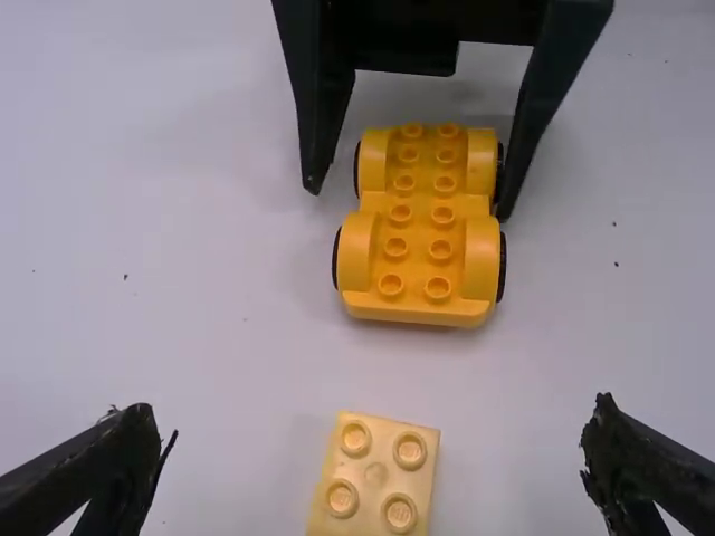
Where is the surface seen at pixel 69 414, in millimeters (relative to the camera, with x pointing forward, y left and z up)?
(163, 112, -54)

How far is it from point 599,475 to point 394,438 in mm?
56

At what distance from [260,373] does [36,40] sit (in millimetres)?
344

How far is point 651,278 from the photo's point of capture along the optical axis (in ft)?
0.550

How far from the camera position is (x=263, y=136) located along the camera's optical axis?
0.784 ft

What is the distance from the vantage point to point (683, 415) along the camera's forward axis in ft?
0.459

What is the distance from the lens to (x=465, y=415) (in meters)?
0.148

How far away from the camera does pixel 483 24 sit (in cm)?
18.2

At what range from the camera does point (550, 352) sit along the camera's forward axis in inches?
6.16

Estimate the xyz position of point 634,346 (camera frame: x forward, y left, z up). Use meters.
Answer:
(0.154, -0.095, -0.027)

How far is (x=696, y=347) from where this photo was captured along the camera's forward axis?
0.151 meters

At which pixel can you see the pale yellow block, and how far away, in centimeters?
(374, 475), 12.2 centimeters

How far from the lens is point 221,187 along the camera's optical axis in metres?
0.221

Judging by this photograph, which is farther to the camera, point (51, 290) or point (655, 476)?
point (51, 290)

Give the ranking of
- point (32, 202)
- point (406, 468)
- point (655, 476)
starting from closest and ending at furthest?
point (655, 476), point (406, 468), point (32, 202)

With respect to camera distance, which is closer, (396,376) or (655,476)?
(655,476)

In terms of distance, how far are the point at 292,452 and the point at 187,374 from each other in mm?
53

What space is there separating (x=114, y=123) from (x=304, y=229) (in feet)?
0.508
